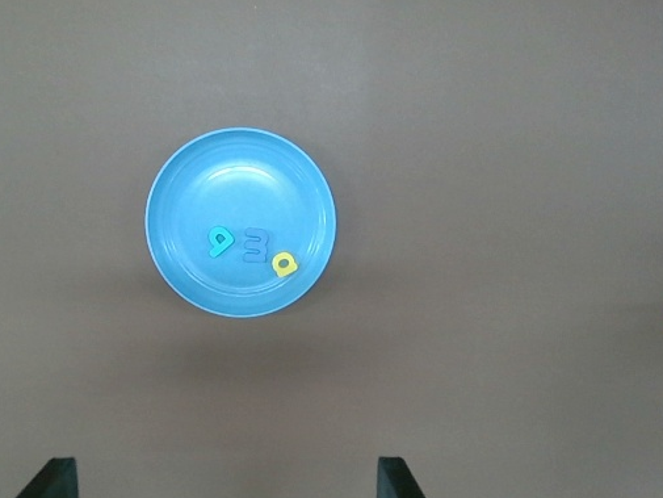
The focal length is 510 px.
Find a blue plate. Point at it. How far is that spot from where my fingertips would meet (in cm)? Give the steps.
Where the fingertips would meet: pixel (229, 468), depth ≈ 16.4 cm
Blue plate: pixel (240, 212), depth ≈ 54.5 cm
Forward = object depth − fingertip depth = 54.5 − 16.4 = 38.1 cm
Right of the fingertips ≈ -1.2 cm
Down from the fingertips ≈ -13.1 cm
Straight-line distance = √(forward² + right² + down²) = √(38.1² + (-1.2)² + (-13.1)²) = 40.3 cm
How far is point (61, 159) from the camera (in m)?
0.539
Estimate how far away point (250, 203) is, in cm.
54.3
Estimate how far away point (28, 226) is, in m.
0.554
